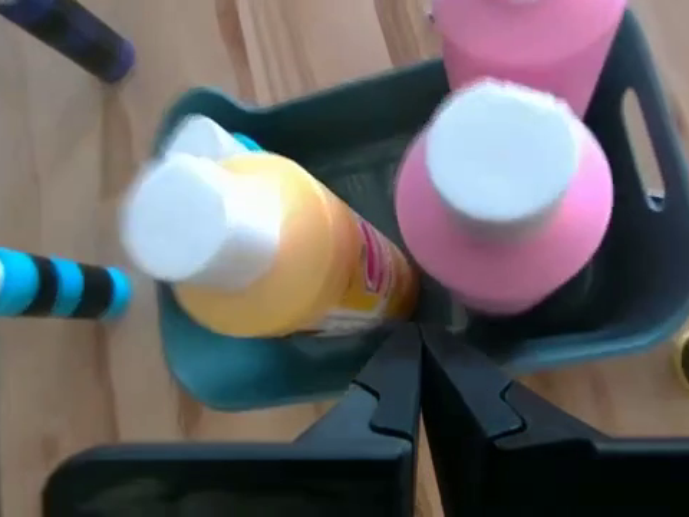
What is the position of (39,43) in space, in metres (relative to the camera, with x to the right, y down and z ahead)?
(-0.232, -0.164, 0.372)

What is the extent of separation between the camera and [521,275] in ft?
0.322

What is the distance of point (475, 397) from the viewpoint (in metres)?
0.068

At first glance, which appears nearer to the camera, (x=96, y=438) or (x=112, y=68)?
(x=96, y=438)

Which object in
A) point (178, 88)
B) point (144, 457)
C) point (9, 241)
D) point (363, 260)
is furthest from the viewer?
point (9, 241)

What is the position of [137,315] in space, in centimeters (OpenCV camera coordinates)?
(-12.9, 3.5, 30.1)

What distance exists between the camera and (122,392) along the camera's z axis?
0.295 m

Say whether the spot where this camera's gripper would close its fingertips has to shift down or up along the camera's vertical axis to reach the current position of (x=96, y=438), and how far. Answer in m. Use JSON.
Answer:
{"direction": "down", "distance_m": 0.092}

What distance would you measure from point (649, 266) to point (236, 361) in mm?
180

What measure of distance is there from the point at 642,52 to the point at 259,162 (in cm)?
13.8

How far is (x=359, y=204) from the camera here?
0.262 m

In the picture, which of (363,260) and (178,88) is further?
(178,88)

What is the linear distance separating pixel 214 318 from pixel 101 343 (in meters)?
0.222

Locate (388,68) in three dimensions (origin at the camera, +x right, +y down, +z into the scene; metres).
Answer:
(0.026, -0.113, 0.274)

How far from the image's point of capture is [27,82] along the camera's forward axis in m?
0.369

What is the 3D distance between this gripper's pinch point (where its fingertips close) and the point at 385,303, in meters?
0.070

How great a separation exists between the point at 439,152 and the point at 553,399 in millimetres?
180

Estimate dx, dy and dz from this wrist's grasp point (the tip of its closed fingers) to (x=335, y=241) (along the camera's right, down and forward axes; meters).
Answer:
(-0.021, -0.023, 0.014)

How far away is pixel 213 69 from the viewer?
315 millimetres

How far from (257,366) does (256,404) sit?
52 millimetres

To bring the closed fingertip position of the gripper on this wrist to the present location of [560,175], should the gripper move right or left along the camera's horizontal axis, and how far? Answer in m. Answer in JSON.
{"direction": "right", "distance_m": 0.017}

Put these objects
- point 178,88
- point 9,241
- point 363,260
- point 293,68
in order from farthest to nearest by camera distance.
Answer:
point 9,241 → point 178,88 → point 293,68 → point 363,260

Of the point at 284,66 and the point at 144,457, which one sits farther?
the point at 284,66

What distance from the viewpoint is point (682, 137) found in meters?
0.216

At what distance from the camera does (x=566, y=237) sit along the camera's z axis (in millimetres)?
94

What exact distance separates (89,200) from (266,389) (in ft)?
0.710

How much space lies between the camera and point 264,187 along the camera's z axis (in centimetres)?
11.3
